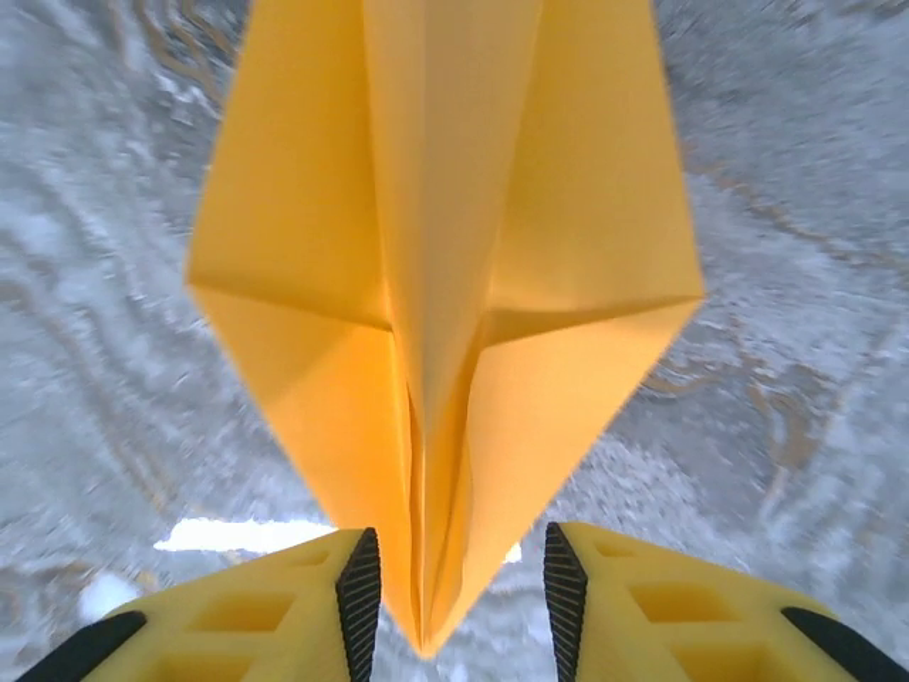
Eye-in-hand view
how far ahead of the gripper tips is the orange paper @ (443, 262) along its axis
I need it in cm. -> 3.6
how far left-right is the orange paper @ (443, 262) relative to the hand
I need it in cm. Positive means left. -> 0.3
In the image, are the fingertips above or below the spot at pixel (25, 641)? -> above
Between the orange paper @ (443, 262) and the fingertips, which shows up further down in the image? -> the fingertips
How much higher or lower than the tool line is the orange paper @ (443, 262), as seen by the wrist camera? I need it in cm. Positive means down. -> -3.9
